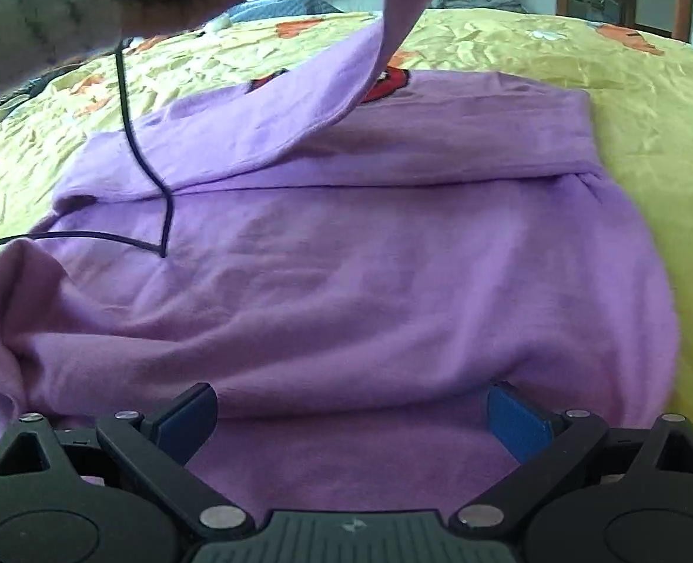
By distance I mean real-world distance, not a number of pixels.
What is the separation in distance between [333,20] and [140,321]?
722mm

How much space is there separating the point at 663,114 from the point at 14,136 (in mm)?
901

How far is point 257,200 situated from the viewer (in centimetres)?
27.5

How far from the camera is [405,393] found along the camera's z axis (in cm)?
15.2

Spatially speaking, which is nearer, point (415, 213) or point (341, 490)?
point (341, 490)

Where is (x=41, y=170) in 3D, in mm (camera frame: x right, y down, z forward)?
(-368, -135, 426)

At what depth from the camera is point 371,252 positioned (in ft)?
0.737

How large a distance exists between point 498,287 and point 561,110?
229mm

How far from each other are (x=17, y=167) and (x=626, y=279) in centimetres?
65.6

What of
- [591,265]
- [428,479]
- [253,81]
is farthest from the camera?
[253,81]

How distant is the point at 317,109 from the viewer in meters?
0.306

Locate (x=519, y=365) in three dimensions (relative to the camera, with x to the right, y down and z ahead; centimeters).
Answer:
(6.5, 3.1, 15.3)

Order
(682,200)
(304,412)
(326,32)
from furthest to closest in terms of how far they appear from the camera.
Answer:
1. (326,32)
2. (682,200)
3. (304,412)

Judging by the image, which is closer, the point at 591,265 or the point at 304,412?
the point at 304,412

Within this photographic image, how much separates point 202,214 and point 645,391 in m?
0.264

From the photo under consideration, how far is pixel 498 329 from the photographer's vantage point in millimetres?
159

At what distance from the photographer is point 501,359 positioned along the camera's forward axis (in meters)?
0.152

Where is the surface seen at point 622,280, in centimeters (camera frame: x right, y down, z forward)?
(13.0, -0.1, 17.9)

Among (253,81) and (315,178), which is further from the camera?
(253,81)

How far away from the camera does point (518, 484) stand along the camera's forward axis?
0.063m

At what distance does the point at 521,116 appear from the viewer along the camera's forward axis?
0.315 meters

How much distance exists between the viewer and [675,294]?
17.2cm

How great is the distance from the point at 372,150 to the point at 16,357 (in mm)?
257
